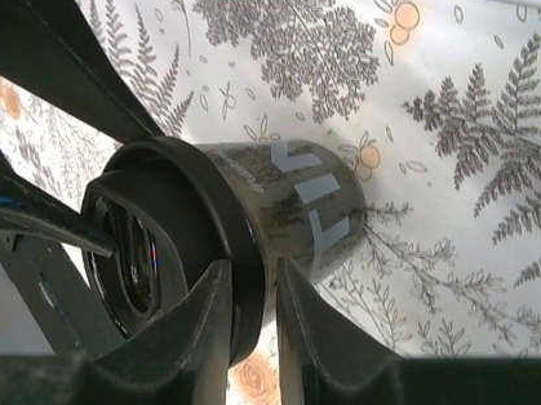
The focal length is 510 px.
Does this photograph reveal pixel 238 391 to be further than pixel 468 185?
Yes

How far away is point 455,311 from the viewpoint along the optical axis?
217mm

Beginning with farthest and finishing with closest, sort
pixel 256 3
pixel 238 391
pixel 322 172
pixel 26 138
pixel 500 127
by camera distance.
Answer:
pixel 26 138 → pixel 238 391 → pixel 256 3 → pixel 322 172 → pixel 500 127

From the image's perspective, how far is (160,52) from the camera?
0.298 m

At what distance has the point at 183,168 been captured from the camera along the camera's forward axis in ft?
0.513

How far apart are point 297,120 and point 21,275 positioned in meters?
0.398

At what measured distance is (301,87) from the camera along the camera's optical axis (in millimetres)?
241

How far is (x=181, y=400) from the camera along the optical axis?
5.1 centimetres

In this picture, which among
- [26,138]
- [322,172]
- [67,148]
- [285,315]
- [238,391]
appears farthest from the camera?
[26,138]

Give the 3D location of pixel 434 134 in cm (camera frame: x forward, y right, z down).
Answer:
(20.5, 6.6, -2.7)

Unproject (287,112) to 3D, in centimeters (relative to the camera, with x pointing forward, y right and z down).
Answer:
(24.9, 0.8, -4.4)

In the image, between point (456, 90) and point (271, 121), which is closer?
point (456, 90)

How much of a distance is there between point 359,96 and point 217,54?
0.290 ft

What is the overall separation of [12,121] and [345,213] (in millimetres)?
359

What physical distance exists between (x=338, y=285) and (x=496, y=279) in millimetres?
77

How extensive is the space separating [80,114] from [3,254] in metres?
0.422

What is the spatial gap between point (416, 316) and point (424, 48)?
0.381 feet

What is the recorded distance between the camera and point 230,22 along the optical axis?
0.849 feet

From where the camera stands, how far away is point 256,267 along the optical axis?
0.153 m

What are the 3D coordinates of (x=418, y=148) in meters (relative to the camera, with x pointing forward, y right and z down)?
(0.210, 0.061, -0.022)

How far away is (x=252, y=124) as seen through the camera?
0.872 ft

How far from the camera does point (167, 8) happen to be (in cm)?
28.7

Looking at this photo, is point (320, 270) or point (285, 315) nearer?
point (285, 315)
